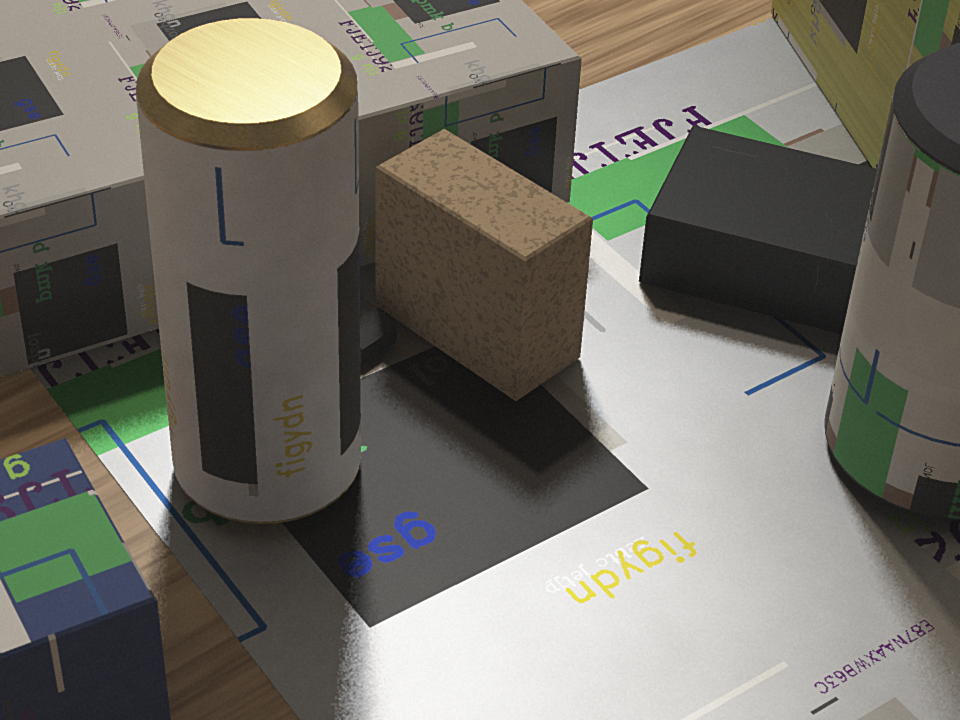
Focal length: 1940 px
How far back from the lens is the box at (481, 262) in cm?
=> 55.6 centimeters.
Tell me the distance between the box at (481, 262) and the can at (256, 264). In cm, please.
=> 10.1 centimeters.
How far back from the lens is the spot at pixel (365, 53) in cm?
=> 60.9 centimeters.
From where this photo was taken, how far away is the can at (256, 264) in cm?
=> 47.0 centimeters.
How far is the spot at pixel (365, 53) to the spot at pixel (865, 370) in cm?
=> 19.0 centimeters.
